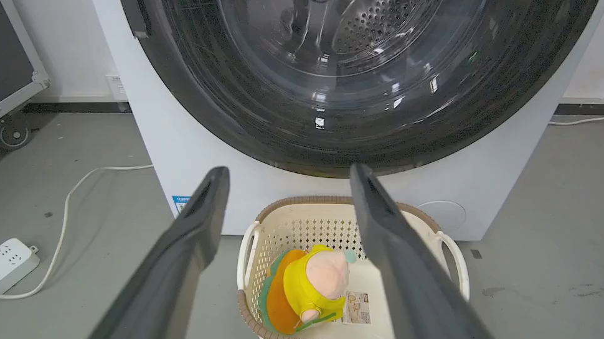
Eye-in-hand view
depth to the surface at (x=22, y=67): 34.6 inches
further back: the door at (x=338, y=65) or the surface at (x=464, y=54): The door at (x=338, y=65)
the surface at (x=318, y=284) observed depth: 16.9 inches
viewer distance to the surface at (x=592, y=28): 13.2 inches
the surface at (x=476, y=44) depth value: 13.5 inches
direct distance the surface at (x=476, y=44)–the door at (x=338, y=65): 6.8 inches
